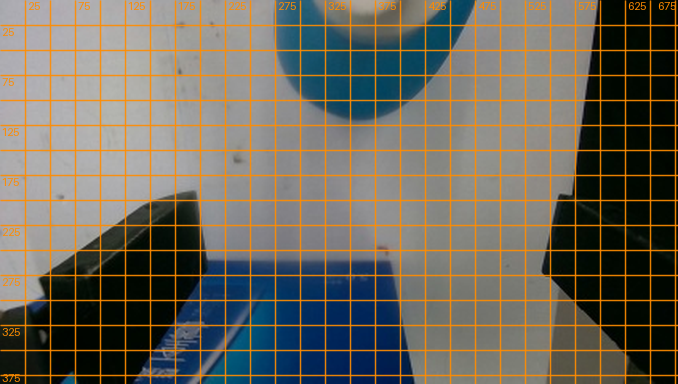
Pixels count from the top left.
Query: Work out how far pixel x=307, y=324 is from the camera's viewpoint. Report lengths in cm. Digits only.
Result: 20.7
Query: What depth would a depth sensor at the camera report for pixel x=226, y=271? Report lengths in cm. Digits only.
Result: 27.4
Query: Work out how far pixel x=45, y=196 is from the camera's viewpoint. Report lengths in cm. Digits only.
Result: 28.5
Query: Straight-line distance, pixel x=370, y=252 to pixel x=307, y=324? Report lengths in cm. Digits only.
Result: 9.4
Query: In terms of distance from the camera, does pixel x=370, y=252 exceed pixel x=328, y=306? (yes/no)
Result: yes
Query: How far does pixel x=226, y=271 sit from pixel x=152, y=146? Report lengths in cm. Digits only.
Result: 11.3
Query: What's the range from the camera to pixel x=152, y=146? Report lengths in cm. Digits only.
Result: 27.0
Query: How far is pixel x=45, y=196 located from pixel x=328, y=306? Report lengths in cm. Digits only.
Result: 25.4
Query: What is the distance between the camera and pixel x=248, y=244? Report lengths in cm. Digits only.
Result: 28.7
